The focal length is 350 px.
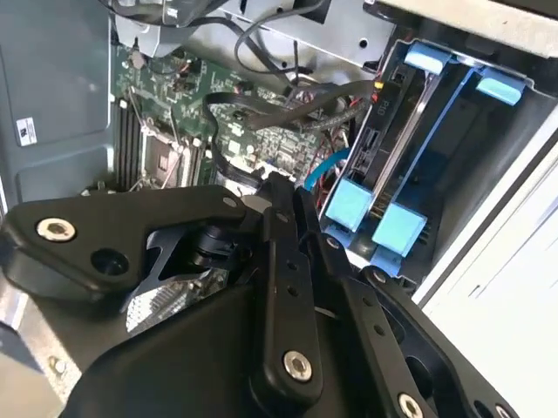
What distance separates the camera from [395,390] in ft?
0.22

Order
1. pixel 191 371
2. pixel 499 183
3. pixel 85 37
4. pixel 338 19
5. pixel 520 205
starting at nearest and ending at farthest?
pixel 191 371
pixel 499 183
pixel 338 19
pixel 520 205
pixel 85 37

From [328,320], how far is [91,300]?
2.20 inches

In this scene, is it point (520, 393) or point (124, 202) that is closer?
point (124, 202)

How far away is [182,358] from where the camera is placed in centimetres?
6.3

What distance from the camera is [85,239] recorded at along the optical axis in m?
0.07

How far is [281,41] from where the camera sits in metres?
0.32

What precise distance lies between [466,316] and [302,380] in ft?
1.21

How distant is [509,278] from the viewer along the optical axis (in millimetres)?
326

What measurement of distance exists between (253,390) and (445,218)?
211 mm

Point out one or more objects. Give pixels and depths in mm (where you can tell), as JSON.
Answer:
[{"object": "connector", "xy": [377, 97], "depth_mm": 162}, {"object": "grey drive cage", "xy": [488, 166]}]

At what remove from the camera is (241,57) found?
349 millimetres

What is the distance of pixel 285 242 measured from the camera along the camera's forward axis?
104 mm

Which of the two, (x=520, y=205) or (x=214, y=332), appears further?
(x=520, y=205)

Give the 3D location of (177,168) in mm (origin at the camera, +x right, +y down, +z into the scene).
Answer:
(-126, -49, 434)

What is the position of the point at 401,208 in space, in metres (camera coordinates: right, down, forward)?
(0.065, 0.001, 0.181)

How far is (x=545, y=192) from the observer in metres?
0.29

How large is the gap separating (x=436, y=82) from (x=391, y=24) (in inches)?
2.22
